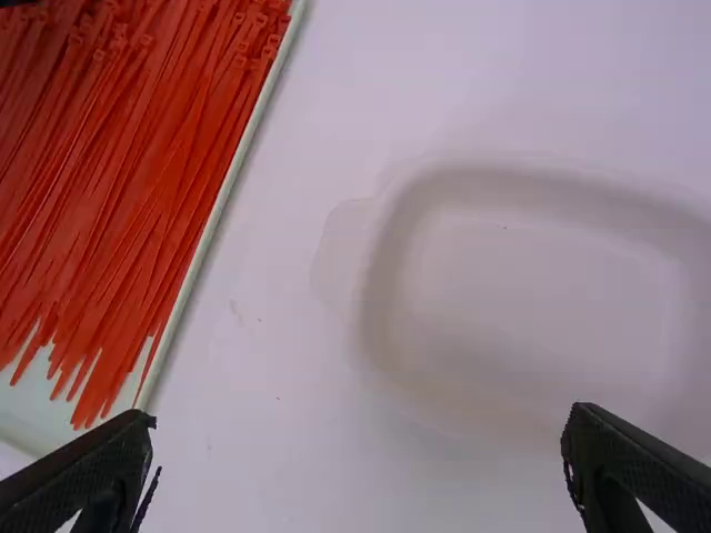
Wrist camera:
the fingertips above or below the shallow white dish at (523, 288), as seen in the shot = Below.
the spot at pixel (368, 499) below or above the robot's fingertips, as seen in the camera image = Below.
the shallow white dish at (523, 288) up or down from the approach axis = Down.
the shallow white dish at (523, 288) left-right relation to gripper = Right.
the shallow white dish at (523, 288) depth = 24.9 cm.
